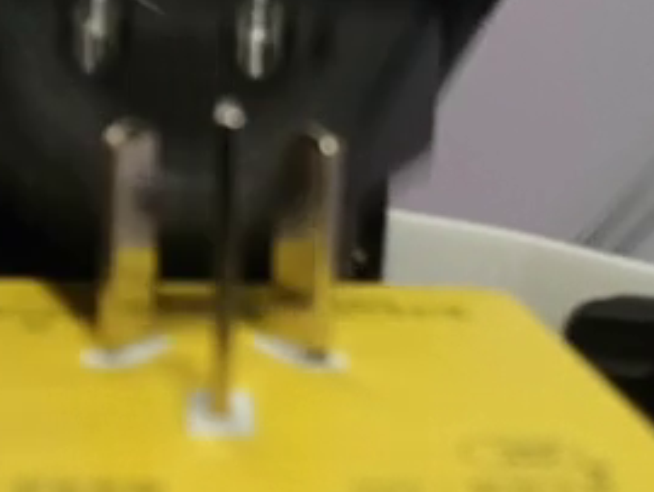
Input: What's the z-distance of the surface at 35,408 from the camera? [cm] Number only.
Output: 8.1
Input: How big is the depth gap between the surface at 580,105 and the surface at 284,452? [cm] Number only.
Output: 86.9
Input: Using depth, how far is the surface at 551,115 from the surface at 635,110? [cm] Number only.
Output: 7.7
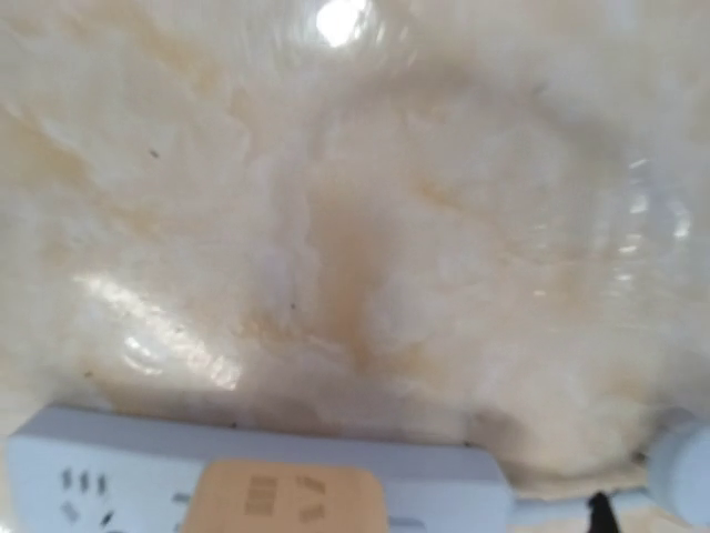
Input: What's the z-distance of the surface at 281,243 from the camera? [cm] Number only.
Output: 18.2
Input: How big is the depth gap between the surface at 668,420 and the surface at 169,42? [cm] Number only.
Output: 3.8
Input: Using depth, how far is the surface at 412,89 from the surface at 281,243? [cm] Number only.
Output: 6.4
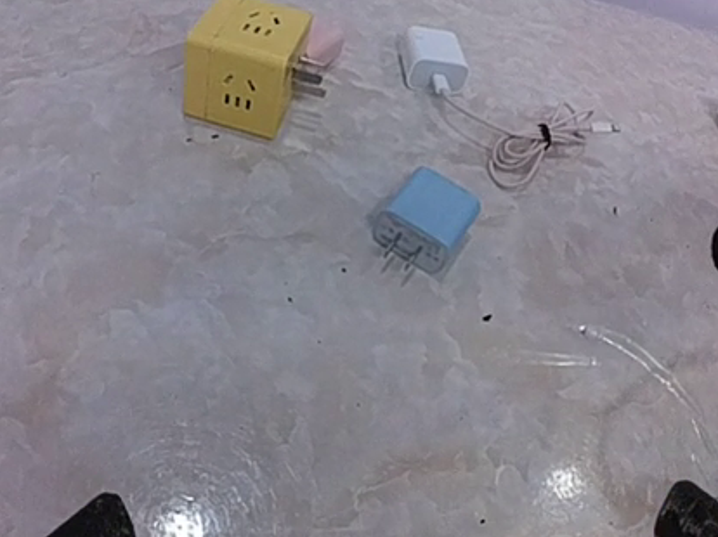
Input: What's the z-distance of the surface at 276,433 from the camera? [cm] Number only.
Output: 25.4
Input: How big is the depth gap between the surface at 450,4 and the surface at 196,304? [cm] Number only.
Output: 22.1
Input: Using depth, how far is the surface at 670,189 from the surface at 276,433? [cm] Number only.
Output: 33.8
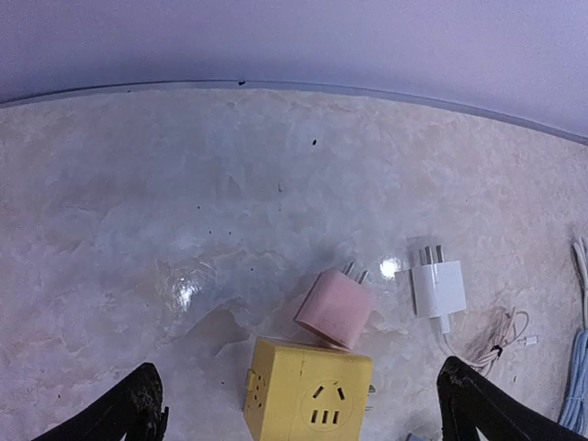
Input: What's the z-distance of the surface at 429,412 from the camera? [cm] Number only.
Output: 23.1
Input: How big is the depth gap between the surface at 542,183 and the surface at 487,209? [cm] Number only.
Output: 5.4
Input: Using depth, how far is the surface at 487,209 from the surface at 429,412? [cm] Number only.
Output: 21.4
